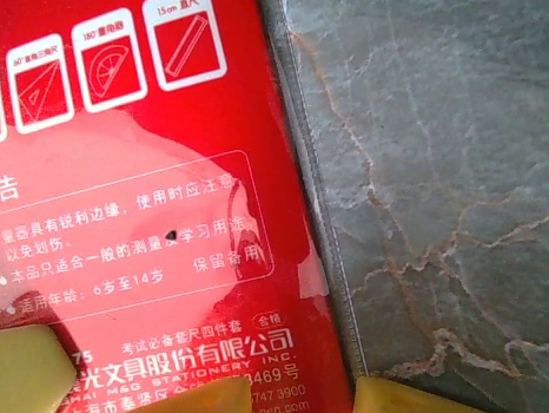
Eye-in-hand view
Question: How far off is the spot at x=259, y=264 from whoever took this picture? Measure in centimetres. Number only.
Answer: 9.0

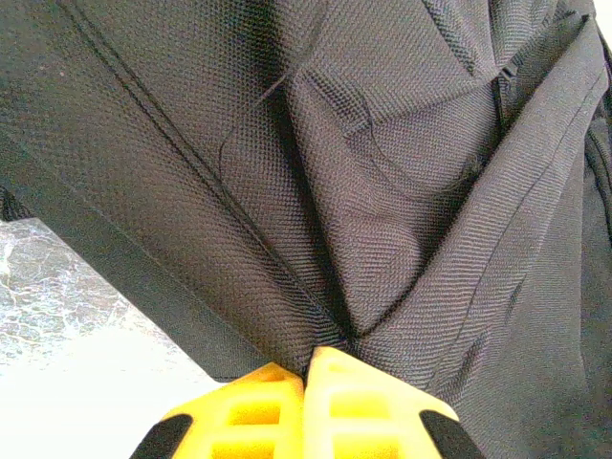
Question: How far off is the spot at x=89, y=446 from whoever took this picture? Measure in centimetres. Number only.
Answer: 17.1

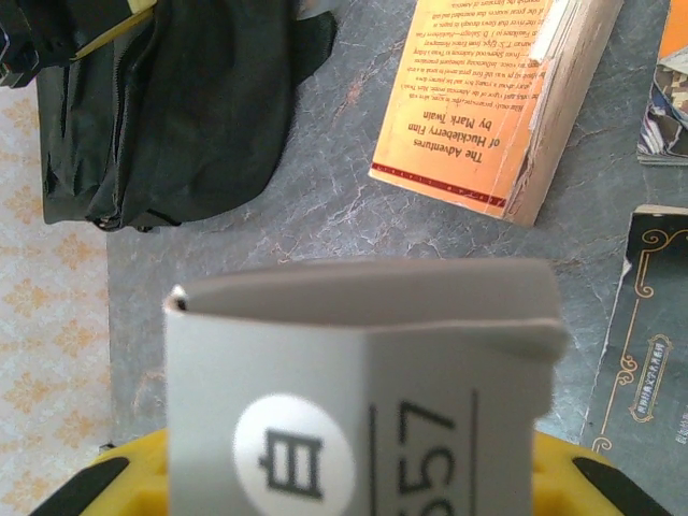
Question: How far off is the spot at x=62, y=449 from whoever took this picture? Measure in centimetres. Number only.
Answer: 64.9

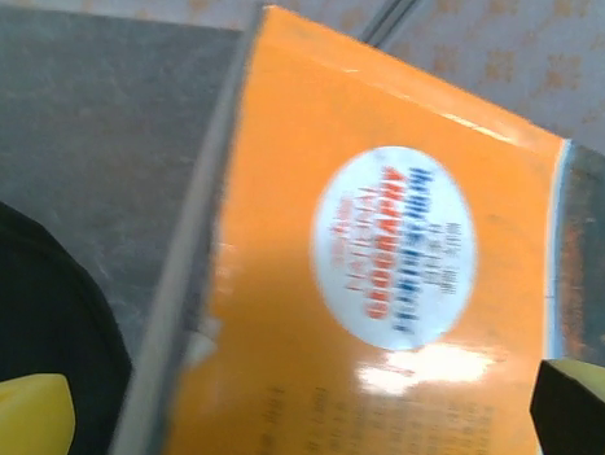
Question: How far off is the spot at x=437, y=64 from whoever took this picture? Measure in centimetres. Number only.
Answer: 81.9

